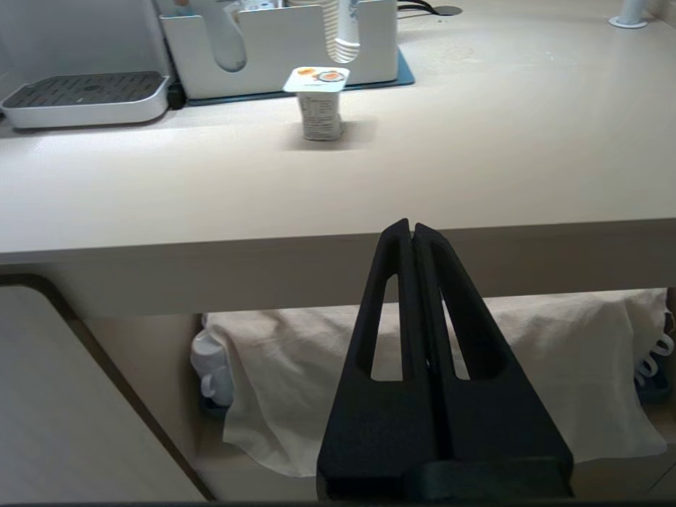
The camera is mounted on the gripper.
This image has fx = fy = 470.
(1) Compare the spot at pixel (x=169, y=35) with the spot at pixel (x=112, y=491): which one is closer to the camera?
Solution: spot at pixel (x=169, y=35)
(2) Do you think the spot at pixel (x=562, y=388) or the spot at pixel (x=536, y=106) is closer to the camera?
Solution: spot at pixel (x=536, y=106)
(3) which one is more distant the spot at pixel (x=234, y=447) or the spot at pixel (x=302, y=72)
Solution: spot at pixel (x=234, y=447)
